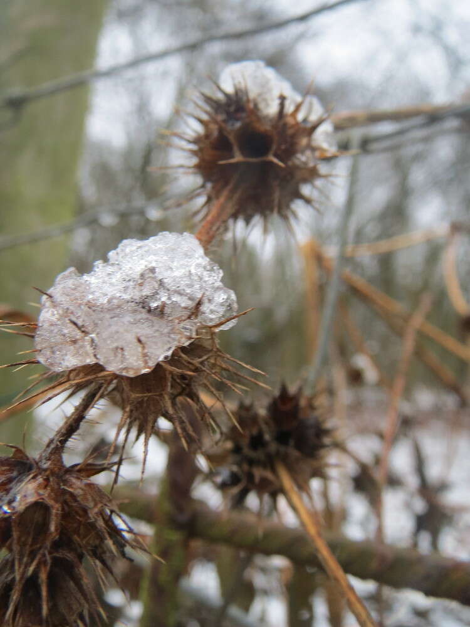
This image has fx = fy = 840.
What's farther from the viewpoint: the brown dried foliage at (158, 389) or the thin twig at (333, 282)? The thin twig.
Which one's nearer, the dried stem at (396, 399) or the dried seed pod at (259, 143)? The dried seed pod.
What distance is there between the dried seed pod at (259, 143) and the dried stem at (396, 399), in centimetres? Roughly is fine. 9 centimetres.
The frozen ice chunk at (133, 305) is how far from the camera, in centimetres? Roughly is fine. 9 centimetres.
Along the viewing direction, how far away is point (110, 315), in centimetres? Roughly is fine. 9 centimetres.
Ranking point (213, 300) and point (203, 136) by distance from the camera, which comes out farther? Point (203, 136).
